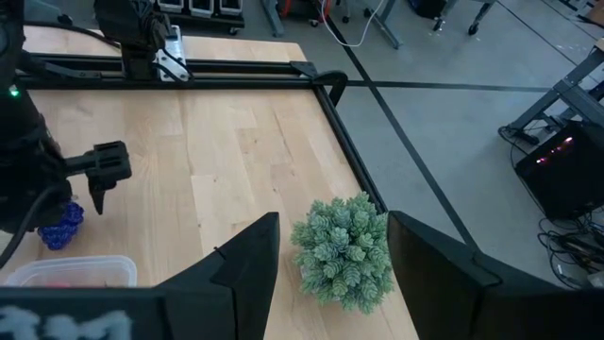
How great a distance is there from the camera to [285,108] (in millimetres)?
666

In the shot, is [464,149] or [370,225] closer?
[370,225]

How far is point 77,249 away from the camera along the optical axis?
391mm

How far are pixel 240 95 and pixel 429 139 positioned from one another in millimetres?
1811

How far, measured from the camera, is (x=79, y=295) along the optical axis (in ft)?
0.114

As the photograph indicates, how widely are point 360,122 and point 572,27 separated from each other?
16.183ft

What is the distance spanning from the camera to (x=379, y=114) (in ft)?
7.074

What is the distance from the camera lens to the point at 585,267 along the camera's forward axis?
5.911ft

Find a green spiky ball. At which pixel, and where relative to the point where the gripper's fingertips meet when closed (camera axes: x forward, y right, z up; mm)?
(343, 250), offset (256, 38, -76)

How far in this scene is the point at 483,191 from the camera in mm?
1972

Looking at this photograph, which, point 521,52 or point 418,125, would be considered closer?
point 418,125

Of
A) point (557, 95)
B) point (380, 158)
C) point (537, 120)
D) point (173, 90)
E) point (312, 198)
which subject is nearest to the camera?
point (312, 198)

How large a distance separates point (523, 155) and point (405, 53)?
132.8 cm

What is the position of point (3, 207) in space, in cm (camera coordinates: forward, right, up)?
(27.4, -27.1, -3.2)

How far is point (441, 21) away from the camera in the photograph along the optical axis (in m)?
3.317

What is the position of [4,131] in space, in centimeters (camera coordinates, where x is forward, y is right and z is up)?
(27.2, -26.8, 3.6)

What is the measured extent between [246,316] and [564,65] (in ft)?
16.876

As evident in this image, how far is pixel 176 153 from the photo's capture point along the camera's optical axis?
1.705 feet
